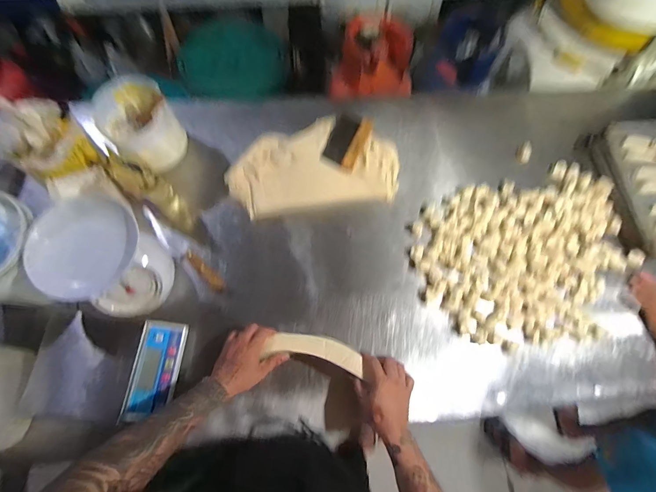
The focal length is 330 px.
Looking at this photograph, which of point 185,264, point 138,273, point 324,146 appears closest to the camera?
point 138,273

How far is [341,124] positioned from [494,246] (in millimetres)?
492

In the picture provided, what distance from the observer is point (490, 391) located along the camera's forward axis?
28.56 inches

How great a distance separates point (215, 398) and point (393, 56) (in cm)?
115.5

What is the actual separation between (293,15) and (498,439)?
81.63 inches

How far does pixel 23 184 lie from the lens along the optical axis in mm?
827

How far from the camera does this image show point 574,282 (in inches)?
30.89

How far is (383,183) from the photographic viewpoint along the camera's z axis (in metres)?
0.844

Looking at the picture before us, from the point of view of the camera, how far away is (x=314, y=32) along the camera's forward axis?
5.316 feet

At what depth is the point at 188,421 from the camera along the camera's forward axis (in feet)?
1.713

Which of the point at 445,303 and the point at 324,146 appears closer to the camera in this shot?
the point at 445,303

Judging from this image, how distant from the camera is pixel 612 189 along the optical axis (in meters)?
0.849

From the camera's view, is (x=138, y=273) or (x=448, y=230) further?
(x=448, y=230)

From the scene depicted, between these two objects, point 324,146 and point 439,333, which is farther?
point 324,146

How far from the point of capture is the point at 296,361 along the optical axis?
0.713m

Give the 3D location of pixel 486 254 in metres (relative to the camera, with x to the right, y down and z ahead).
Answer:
(0.383, 0.021, 0.798)

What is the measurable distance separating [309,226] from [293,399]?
0.392 meters

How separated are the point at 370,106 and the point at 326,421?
2.912 feet

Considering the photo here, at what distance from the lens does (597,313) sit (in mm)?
798

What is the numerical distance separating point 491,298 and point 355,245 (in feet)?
1.115

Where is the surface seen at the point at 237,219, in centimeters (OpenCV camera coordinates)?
(-22.3, -6.5, 81.2)

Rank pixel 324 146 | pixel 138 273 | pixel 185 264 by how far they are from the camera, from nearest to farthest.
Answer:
pixel 138 273, pixel 185 264, pixel 324 146

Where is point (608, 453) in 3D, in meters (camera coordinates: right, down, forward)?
(0.803, 0.593, 0.944)
